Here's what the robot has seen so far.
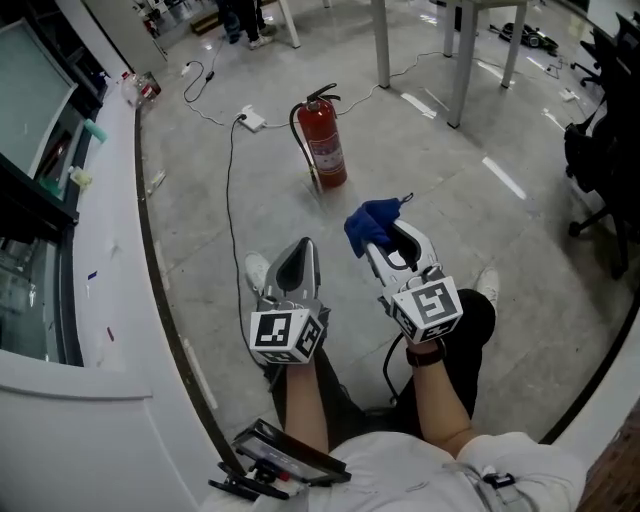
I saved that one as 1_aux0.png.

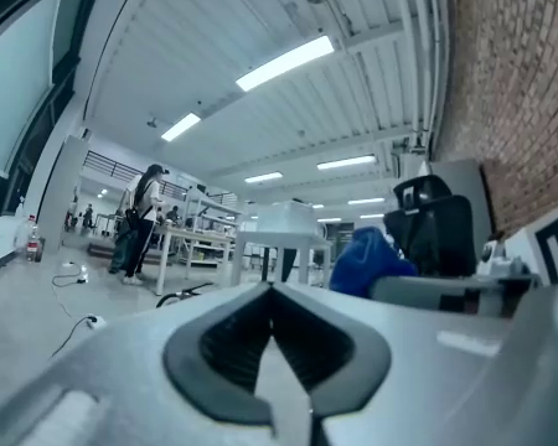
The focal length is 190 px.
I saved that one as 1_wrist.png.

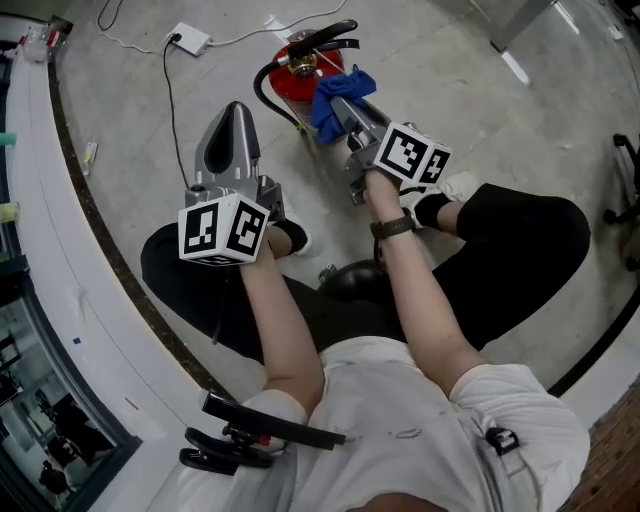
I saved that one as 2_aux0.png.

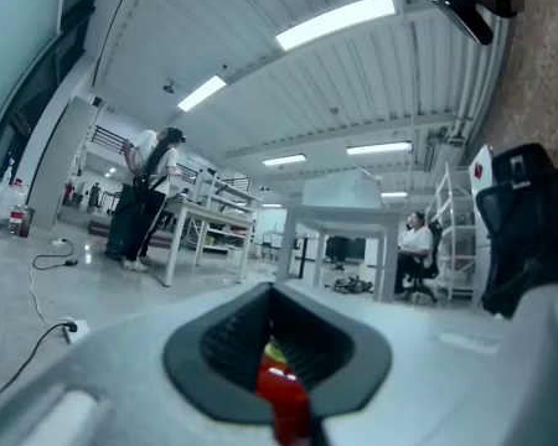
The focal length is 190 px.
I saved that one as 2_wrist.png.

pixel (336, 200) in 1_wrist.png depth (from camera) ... 5.24 m
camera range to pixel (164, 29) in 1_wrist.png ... 1.17 m
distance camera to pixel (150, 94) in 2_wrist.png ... 2.51 m
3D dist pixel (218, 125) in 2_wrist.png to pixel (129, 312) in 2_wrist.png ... 3.72 m
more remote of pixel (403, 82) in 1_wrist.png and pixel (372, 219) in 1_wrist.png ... Pixel (372, 219) in 1_wrist.png
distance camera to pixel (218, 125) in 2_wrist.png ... 3.47 m
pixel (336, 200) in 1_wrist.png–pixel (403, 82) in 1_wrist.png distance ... 3.60 m
